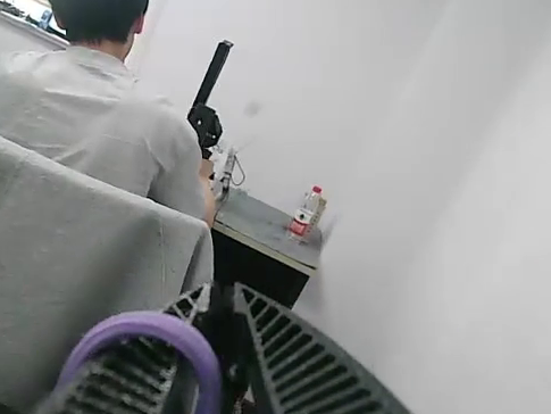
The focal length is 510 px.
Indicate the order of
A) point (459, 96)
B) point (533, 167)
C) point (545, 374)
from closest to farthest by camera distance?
point (545, 374), point (533, 167), point (459, 96)

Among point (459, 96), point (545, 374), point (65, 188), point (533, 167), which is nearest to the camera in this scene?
point (65, 188)

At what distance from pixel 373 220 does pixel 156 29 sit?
44.67 inches

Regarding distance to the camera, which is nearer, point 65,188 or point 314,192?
point 65,188

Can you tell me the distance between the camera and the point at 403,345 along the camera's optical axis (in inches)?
58.85

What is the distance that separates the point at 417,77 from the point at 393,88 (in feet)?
0.302

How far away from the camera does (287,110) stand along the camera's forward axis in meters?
1.953

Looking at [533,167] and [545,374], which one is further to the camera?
[533,167]

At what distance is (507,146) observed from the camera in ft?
4.923

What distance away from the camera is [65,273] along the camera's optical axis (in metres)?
0.687

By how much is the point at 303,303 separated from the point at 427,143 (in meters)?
0.717

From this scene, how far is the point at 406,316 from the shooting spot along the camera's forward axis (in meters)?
1.577

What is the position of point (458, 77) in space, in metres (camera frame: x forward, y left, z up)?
(1.761, -0.619, 0.437)

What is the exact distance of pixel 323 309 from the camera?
6.133 feet

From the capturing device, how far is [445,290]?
1411mm

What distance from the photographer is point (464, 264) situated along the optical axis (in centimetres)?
138.4

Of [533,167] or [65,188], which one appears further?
[533,167]

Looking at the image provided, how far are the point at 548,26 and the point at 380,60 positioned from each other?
1.741 ft

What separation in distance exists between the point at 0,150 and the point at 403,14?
1552mm

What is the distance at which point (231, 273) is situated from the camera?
190.9 centimetres

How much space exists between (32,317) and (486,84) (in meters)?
1.567

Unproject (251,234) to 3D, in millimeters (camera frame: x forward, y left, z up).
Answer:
(1701, 80, -93)

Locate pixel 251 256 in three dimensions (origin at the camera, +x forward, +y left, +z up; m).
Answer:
(1.870, 0.088, -0.181)
